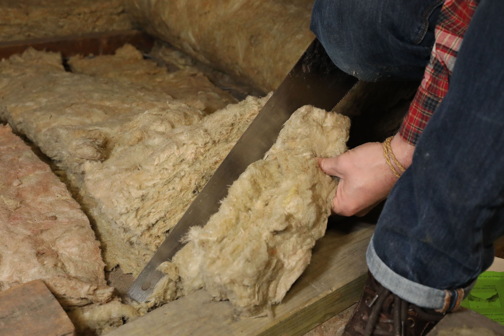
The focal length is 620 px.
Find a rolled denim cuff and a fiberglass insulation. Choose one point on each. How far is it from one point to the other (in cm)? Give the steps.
Rolled denim cuff: at (413, 287), depth ≈ 84.3 cm
Fiberglass insulation: at (264, 220), depth ≈ 93.1 cm
Gap across the image ≈ 21.7 cm
Depth gap = 93.1 − 84.3 = 8.8 cm
Straight-line distance = √(gap across the image² + depth gap²) = √(21.7² + 8.8²) = 23.4 cm
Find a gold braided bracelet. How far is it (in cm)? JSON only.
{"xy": [391, 155], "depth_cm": 93.1}
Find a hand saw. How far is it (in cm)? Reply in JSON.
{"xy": [252, 147], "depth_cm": 105.0}
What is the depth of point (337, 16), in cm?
98.0
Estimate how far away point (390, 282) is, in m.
0.860
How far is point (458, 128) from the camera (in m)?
0.770
